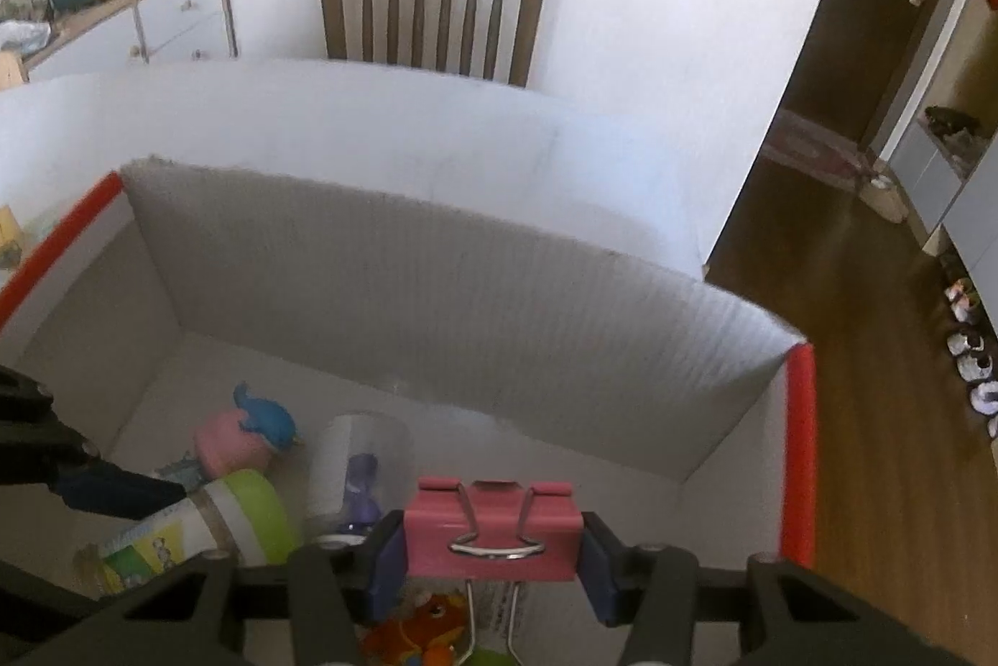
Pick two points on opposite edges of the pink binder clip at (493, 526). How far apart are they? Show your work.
Actual span ≈ 2.8 cm
Edge pixels: (491, 581), (495, 480)
Apparent span = √((495 - 491)² + (581 - 480)²) = 101 px
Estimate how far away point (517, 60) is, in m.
0.971
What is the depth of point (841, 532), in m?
1.071
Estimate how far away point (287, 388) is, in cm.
25.2
